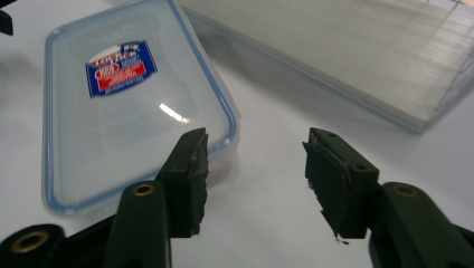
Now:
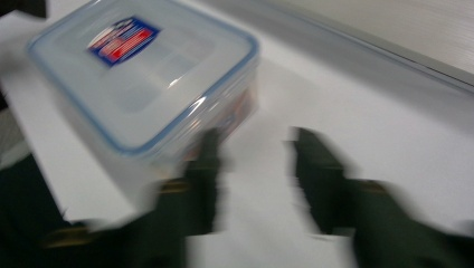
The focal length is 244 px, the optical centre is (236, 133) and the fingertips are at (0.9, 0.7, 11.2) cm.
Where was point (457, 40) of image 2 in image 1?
[389, 73]
